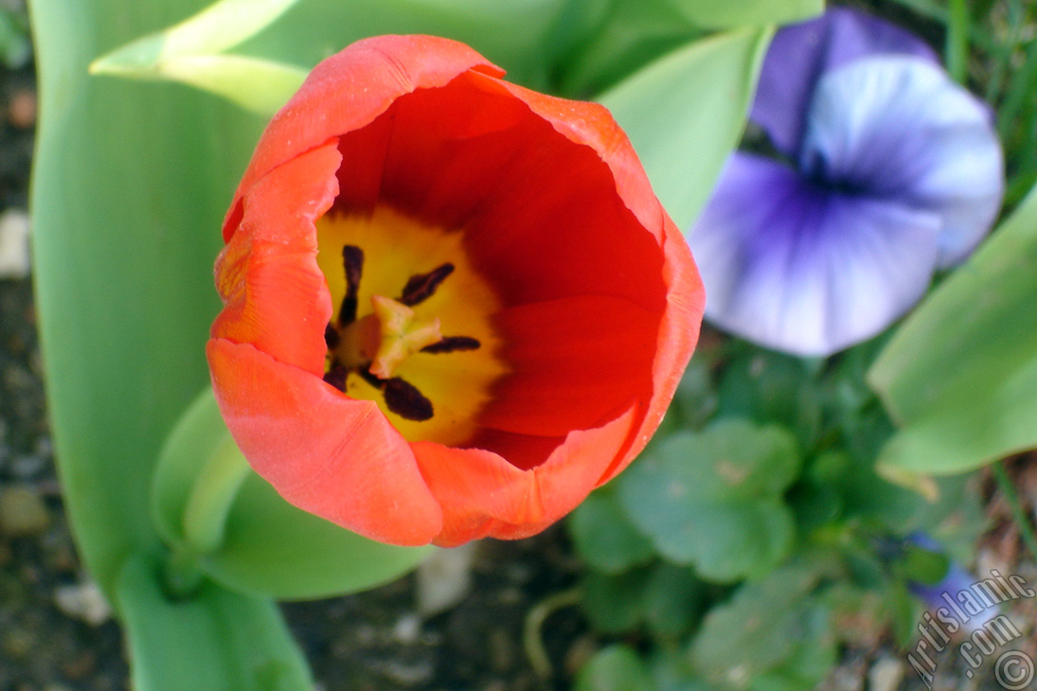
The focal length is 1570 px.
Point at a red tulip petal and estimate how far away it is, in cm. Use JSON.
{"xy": [353, 97], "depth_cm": 15.6}
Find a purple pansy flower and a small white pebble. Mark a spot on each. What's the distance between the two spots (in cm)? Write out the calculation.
Purple pansy flower: pixel (847, 188), depth ~ 25.9 cm
Small white pebble: pixel (443, 578), depth ~ 27.3 cm
Offset in the image plane ~ 9.4 cm
Depth offset = 27.3 - 25.9 = 1.4 cm
Distance = sqrt(offset in the image plane**2 + depth offset**2) = sqrt(9.4**2 + 1.4**2) = 9.5 cm
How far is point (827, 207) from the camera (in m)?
0.255
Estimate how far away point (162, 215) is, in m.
0.214
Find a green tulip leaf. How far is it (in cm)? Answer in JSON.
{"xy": [356, 11], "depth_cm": 20.4}
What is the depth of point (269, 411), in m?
0.151
